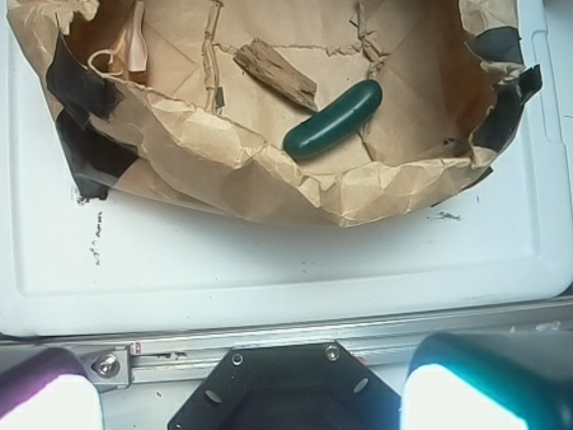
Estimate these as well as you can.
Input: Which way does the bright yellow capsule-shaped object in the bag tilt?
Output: The capsule-shaped object is dark green, not yellow, and its right end is tilted up toward the top of the photo.
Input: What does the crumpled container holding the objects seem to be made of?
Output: Brown paper
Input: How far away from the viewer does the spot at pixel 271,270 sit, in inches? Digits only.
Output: 11.2
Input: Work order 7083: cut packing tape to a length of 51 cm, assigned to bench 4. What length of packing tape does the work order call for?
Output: 51 cm
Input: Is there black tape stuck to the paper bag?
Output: Yes, there is.
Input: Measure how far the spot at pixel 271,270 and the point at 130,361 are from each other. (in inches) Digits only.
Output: 4.5
